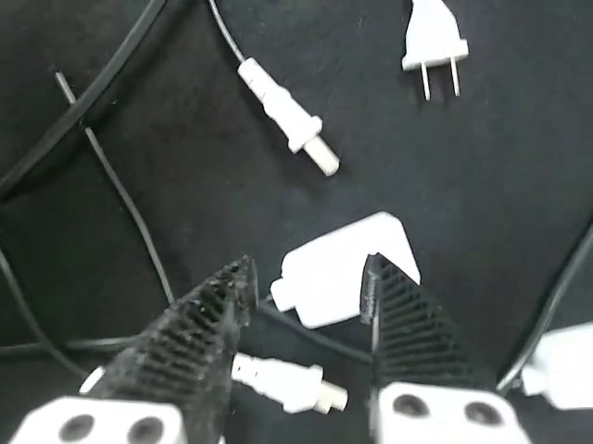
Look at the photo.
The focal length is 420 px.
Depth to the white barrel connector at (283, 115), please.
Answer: about 15.8 centimeters
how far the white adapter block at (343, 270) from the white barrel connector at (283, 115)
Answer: about 6.3 centimeters
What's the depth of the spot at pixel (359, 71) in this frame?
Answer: about 17.8 centimeters
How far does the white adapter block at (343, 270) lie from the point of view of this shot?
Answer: about 16.2 centimeters
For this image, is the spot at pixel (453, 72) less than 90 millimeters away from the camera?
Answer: no
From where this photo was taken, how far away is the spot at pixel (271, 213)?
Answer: about 17.7 centimeters
